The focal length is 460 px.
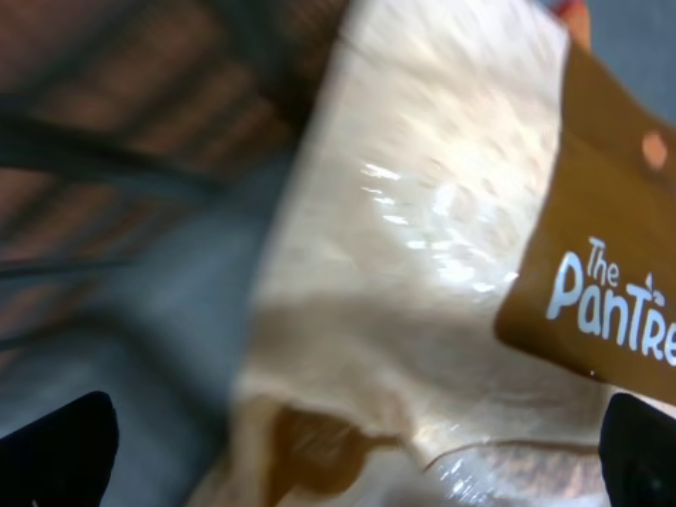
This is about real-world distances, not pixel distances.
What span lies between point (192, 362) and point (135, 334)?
0.075ft

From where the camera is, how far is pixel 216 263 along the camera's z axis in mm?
168

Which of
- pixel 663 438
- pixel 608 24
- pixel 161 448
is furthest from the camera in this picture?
pixel 161 448

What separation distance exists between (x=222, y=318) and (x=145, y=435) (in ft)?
0.181

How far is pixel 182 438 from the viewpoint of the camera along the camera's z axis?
7.01 inches

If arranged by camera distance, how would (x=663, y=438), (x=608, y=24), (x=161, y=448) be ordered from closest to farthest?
(x=663, y=438) < (x=608, y=24) < (x=161, y=448)

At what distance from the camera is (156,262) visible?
16.5 cm

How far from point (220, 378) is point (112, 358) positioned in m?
0.040

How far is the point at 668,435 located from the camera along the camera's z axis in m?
0.071

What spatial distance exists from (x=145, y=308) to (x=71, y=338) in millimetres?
29

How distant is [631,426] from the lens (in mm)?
77

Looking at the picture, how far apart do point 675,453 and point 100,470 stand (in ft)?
0.334

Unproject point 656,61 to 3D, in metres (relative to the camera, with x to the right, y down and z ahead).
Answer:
(0.112, -0.067, 0.157)

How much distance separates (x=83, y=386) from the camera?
172 millimetres

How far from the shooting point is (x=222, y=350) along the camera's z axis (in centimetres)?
17.4

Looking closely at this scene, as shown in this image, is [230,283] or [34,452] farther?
[230,283]

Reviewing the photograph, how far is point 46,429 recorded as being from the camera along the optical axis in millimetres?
77

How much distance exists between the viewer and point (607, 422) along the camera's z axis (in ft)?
0.273

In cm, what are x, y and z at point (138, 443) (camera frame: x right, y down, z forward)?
(-7.7, 7.3, 17.8)

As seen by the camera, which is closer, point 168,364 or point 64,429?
point 64,429

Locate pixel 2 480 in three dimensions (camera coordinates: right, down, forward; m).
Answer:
(-0.049, 0.033, 0.067)

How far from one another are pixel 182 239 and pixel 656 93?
17.6cm
